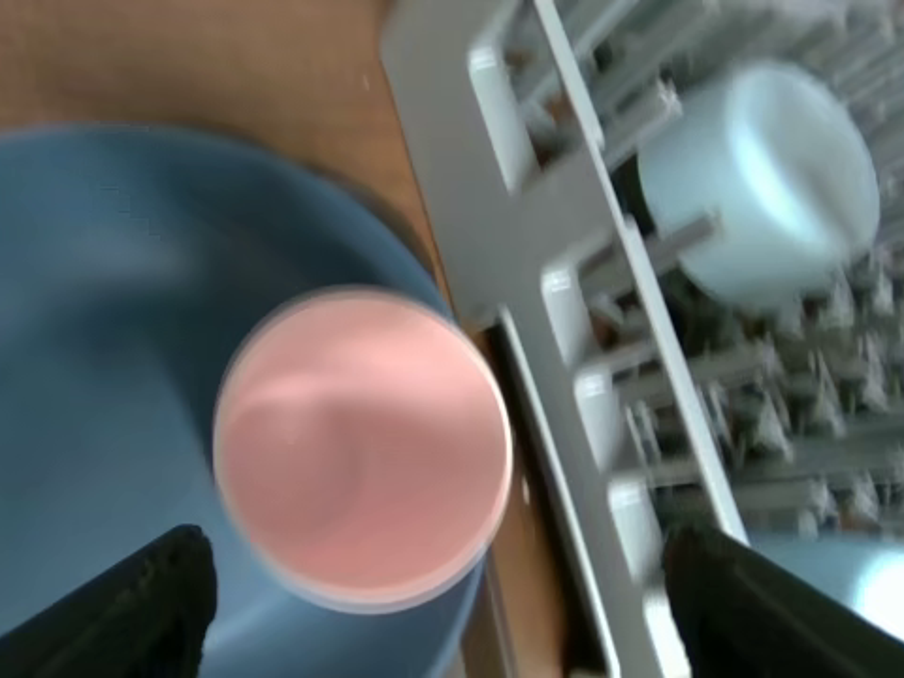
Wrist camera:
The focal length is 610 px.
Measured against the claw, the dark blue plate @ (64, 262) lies left.
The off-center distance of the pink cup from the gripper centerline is 1.8cm left.
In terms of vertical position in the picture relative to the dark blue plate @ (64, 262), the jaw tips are further down.
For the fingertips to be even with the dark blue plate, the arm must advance 12.0cm.
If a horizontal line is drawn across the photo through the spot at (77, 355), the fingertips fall below it.
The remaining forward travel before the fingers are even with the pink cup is 5.9cm.
